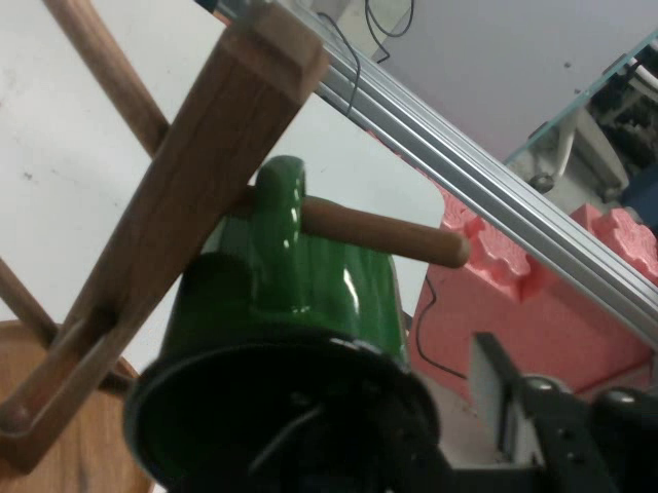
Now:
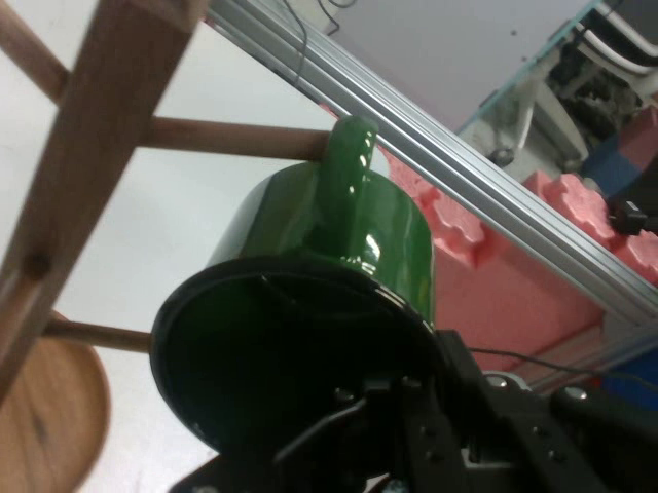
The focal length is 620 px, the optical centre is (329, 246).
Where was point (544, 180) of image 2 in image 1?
[593, 213]
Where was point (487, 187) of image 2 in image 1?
[537, 220]
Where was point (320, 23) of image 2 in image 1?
[367, 48]
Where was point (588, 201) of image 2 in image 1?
[639, 237]
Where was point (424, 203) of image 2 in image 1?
[468, 234]
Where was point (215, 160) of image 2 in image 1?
hidden
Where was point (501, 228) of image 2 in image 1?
[549, 262]
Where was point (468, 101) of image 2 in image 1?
[517, 131]
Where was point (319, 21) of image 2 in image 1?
[366, 46]
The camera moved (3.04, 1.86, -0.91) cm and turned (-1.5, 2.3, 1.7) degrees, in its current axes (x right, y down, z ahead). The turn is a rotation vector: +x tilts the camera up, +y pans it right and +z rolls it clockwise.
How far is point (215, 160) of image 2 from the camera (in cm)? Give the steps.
In image 1: hidden, so can't triangulate
Estimated depth ≈ 57.9 cm
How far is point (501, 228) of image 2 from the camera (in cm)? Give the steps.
In image 1: (549, 262)
Lens distortion: small
With the camera's turn undone = (549, 262) rotated by (1.5, -2.3, -1.7) degrees = (521, 240)
Disparity in x = 521 - 501 = 20 px
Pixels from centre = 521 - 329 = 192 px
Depth = (focal length · move right - pixels from centre · move ahead) / disparity = (620 · 3.04 - 192 · (-0.91)) / 20 = (1884.8 - (-174.72)) / 20 = 2059.52 / 20 = 103.0 cm
